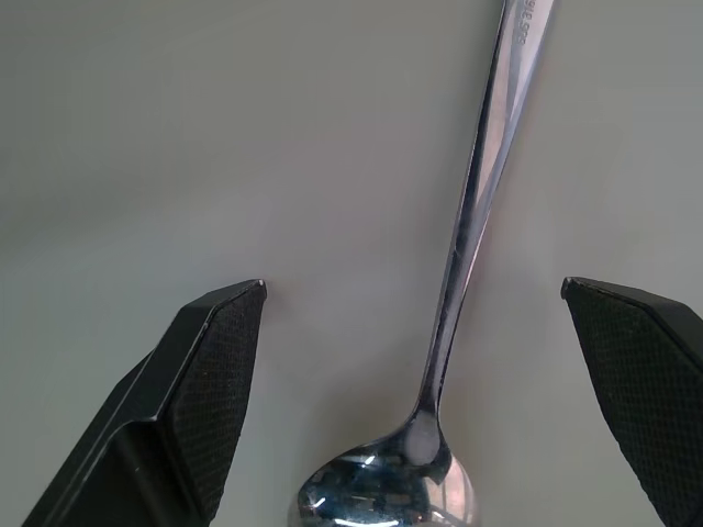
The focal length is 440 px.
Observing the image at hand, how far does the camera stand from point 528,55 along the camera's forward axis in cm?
9.9

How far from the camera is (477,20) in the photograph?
9.9cm

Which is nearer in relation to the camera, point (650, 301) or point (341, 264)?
point (650, 301)

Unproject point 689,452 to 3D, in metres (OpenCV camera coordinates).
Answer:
(0.052, 0.028, 0.064)

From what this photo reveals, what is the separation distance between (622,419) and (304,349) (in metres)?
0.068

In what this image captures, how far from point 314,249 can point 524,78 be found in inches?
2.50

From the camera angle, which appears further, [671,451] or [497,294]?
[497,294]

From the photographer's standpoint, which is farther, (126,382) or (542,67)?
(542,67)

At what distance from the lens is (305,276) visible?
0.106m

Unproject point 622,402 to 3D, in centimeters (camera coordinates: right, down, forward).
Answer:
(5.3, 2.6, 8.1)

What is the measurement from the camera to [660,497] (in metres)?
0.069

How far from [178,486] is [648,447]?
0.253 feet

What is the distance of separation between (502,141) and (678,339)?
0.055 m

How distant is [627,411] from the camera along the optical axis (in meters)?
0.079

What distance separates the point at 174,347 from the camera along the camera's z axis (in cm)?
6.8

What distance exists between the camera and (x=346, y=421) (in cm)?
10.6

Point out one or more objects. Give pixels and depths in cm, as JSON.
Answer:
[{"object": "metal spoon", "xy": [467, 247], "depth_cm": 10.3}]

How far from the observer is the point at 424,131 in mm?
102
